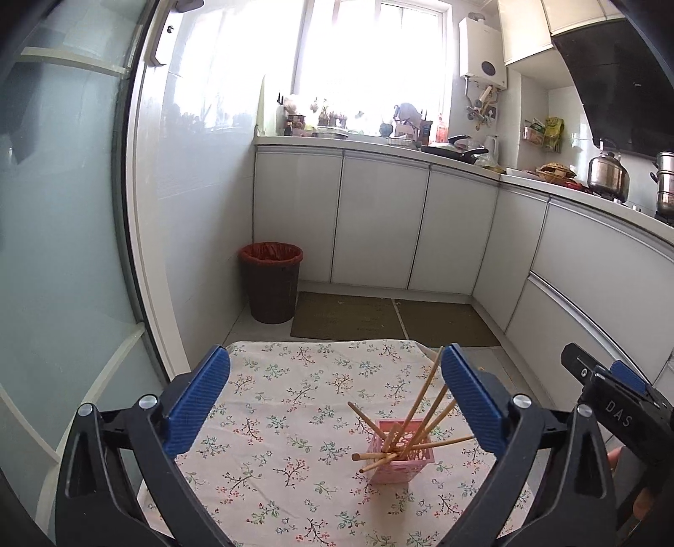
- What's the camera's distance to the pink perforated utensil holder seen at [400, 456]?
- 28.8 centimeters
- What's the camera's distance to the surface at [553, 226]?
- 72.1 centimeters
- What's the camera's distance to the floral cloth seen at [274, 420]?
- 40.3 centimeters
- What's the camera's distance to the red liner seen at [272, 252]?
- 116.5 centimeters
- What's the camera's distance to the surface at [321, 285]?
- 134.0 centimeters
